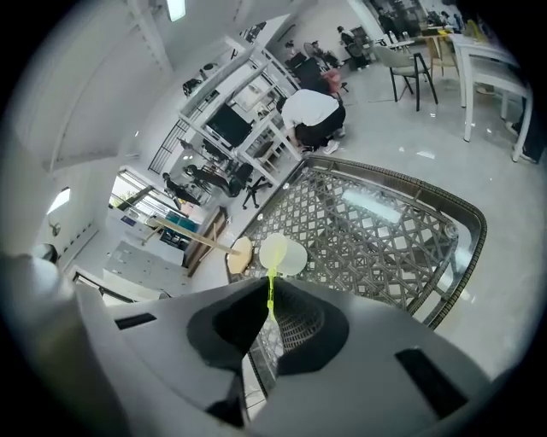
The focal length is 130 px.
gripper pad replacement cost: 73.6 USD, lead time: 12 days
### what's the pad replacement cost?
73.6 USD

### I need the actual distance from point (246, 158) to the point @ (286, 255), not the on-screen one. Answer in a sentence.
The vector from point (246, 158) to the point @ (286, 255) has a length of 4.7 ft.

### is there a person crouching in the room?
yes, there is

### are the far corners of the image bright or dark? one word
Dark

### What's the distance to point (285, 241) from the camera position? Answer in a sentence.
The camera is separated from point (285, 241) by 0.9 ft.

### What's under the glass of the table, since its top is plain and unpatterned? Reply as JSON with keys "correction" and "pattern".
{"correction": "the table top isn't plain, it's patterned", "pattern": "dark lattice design"}

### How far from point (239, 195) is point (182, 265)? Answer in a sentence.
A straight line from point (182, 265) to point (239, 195) would be 7.1 ft long.

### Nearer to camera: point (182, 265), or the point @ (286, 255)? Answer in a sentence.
Of point (182, 265) and the point @ (286, 255), the lower depth value goes to the point @ (286, 255).

